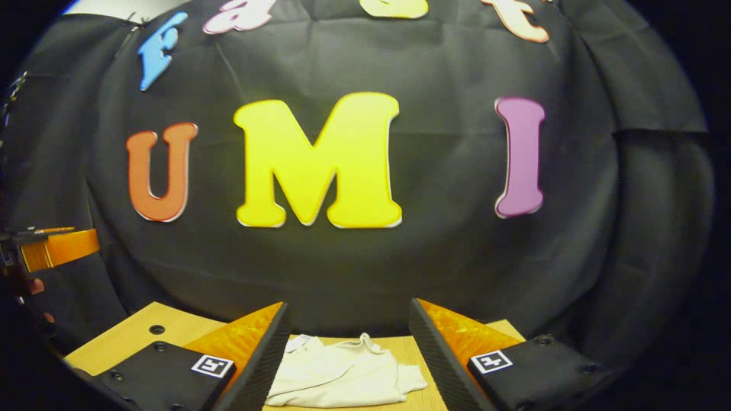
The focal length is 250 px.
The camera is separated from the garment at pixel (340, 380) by three hundred eighty-six millimetres.
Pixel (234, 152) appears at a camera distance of four hundred seventy-eight millimetres.
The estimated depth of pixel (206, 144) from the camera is four hundred seventy-nine millimetres.
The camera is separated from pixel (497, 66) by four hundred forty-two millimetres.
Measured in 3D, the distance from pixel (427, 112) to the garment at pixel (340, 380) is six hundred fifty-six millimetres.
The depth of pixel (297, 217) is four hundred eighty-three millimetres.
